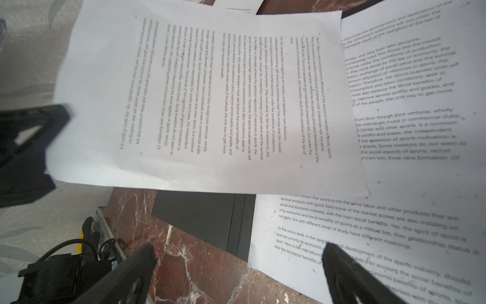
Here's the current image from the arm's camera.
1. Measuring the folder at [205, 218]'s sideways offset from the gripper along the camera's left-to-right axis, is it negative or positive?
negative
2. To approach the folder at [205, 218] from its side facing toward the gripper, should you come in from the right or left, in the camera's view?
right
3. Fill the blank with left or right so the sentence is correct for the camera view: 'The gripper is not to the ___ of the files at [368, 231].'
right
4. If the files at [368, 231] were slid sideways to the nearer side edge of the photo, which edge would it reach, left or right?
right
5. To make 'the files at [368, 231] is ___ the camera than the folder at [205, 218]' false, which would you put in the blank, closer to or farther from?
farther from
